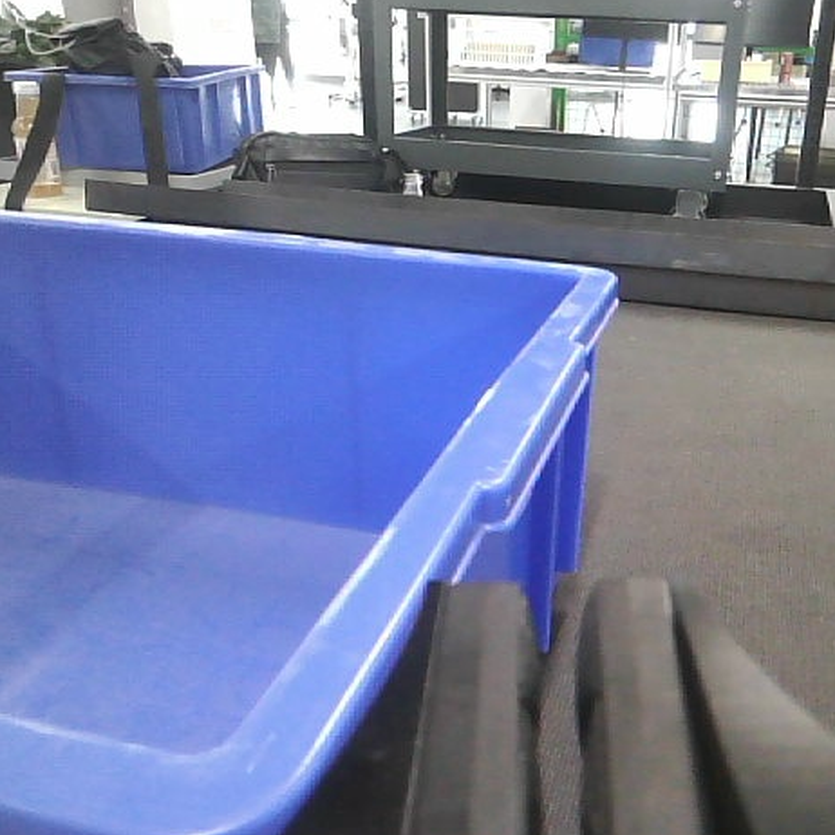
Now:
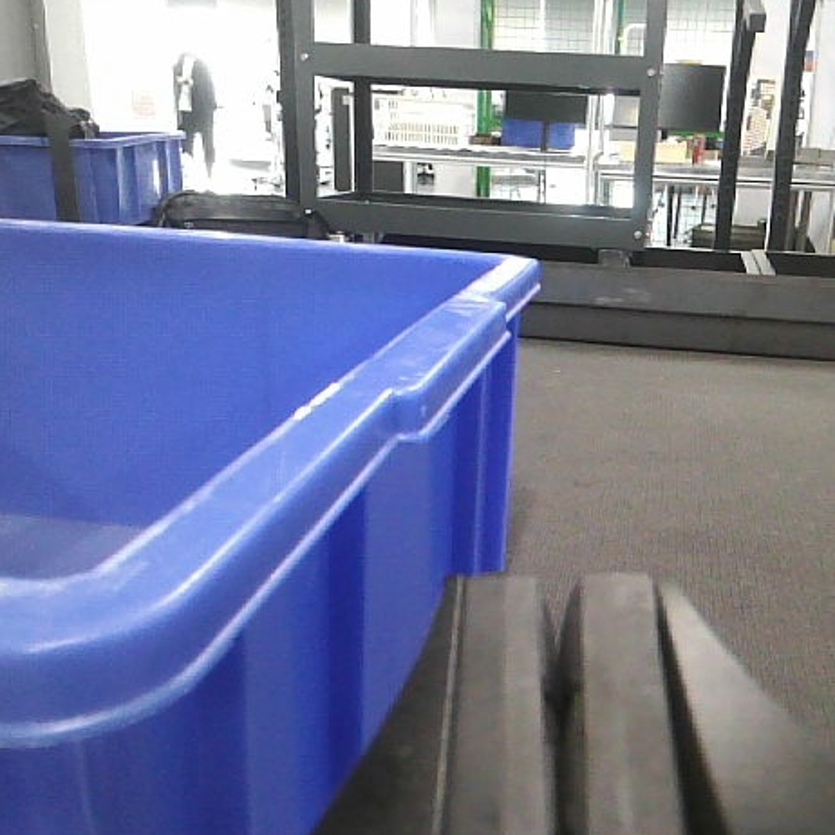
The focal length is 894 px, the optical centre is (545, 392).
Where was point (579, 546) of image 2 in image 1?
[650, 541]
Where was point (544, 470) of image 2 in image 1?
[617, 454]
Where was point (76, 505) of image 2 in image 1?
[179, 489]
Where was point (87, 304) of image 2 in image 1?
[186, 307]
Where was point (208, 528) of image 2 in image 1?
[323, 680]
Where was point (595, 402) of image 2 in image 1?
[669, 375]
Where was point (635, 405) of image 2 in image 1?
[709, 380]
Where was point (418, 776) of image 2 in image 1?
on the gripper
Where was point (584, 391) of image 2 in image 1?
[658, 362]
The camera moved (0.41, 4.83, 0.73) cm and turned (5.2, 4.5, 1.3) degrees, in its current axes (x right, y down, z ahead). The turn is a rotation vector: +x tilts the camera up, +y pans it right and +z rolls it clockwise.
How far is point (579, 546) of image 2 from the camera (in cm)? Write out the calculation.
In image 1: (650, 541)
Lens distortion: small
Without the rotation = (650, 541) rotated by (-5.2, -4.5, -1.3) degrees = (585, 623)
Disparity in y = 623 - 546 = 77 px
Pixels from centre = 623 - 392 = 231 px
Depth = (focal length * move down - pixels from centre * move ahead) / disparity = (894 * 4.83 - 231 * 0.73) / 77 = (4318.02 - 168.63) / 77 = 4149.39 / 77 = 53.9 cm
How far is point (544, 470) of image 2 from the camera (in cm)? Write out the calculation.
In image 1: (617, 454)
Lens distortion: small
Without the rotation = (617, 454) rotated by (-5.2, -4.5, -1.3) degrees = (549, 535)
Disparity in y = 535 - 470 = 65 px
Pixels from centre = 535 - 392 = 143 px
Depth = (focal length * move down - pixels from centre * move ahead) / disparity = (894 * 4.83 - 143 * 0.73) / 65 = (4318.02 - 104.39) / 65 = 4213.63 / 65 = 64.8 cm
